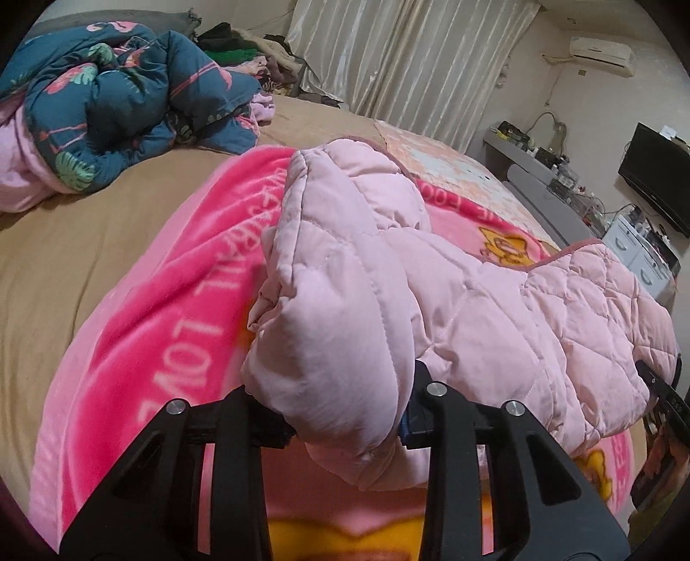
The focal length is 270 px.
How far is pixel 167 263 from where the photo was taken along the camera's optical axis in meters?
0.288

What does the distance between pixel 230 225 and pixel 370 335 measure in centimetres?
35.3

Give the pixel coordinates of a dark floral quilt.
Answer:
[108, 99]

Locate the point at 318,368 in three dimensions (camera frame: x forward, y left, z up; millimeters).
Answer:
(65, 7, -24)

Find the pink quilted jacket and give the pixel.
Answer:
[452, 302]

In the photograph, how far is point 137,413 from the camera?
0.148 m

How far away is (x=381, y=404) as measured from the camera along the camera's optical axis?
0.069m

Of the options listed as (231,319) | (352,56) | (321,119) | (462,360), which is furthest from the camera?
(352,56)

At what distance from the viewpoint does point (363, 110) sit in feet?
7.352

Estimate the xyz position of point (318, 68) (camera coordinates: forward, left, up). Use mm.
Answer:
(2004, 259, 1996)

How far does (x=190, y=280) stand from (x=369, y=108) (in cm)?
258.4

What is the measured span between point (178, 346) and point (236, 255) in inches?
5.83

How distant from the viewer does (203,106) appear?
488 millimetres

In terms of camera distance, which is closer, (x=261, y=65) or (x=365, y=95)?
(x=261, y=65)

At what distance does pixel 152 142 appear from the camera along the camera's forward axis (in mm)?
458

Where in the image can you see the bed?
[65,259]

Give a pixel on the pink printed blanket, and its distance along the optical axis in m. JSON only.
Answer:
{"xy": [173, 311], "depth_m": 0.239}

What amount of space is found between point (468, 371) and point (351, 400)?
0.072 metres

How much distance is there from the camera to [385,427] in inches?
2.73

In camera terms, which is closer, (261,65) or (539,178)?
(261,65)

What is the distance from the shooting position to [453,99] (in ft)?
6.942
